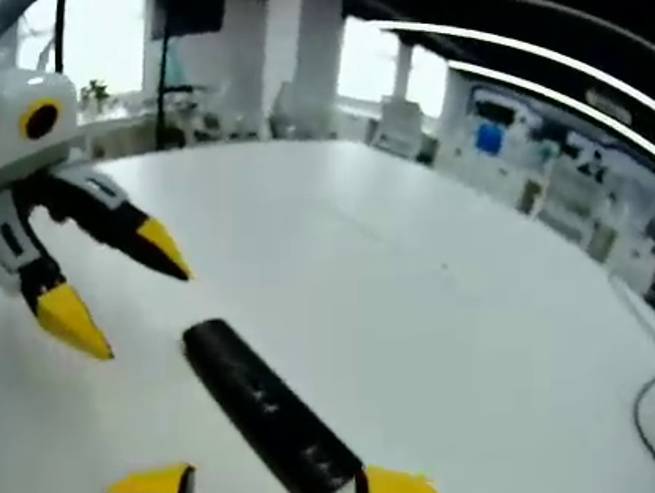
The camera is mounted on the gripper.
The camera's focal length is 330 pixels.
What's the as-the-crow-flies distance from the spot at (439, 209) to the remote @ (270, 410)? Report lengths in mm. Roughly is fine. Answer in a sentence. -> They're about 543 mm apart.
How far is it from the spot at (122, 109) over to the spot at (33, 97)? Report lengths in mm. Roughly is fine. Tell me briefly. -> About 2391 mm apart.
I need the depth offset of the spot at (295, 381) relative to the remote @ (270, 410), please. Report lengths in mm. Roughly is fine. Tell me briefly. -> 37 mm, approximately.
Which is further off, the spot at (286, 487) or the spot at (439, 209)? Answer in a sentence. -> The more distant is the spot at (439, 209).
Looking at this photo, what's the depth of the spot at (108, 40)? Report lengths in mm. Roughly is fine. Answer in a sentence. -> That's 2494 mm.
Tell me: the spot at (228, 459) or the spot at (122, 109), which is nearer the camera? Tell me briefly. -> The spot at (228, 459), by the look of it.
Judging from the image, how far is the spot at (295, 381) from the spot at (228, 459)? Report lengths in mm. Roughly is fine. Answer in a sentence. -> It comes to 73 mm.
